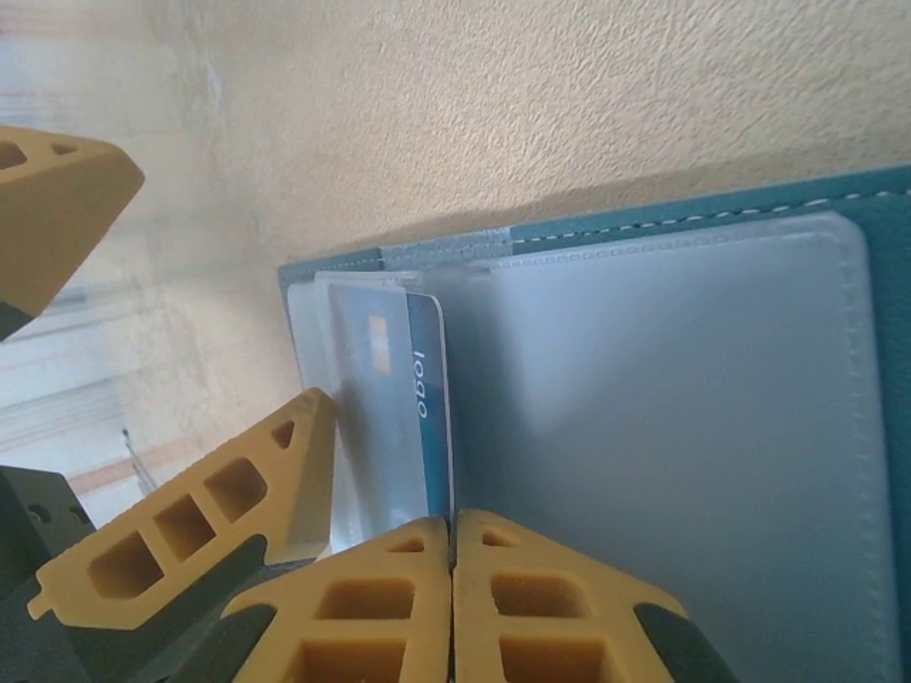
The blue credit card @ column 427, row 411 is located 2.2 cm from the end effector's fingertips.
